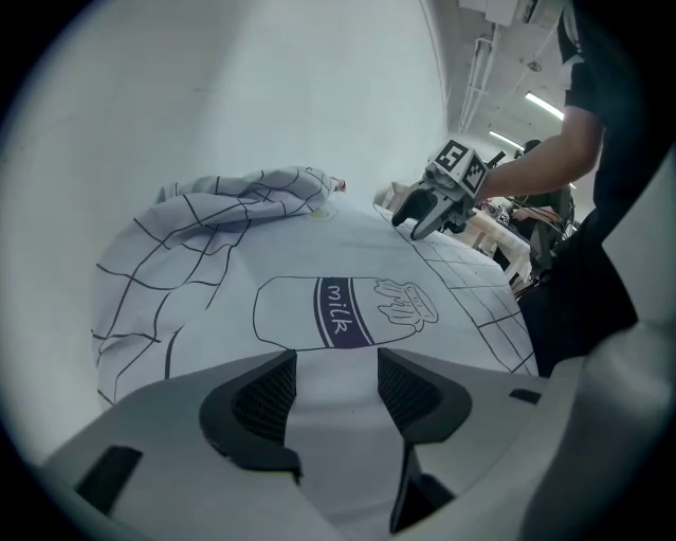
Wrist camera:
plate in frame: No.
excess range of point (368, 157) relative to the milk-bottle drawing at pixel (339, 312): 22.0 inches.
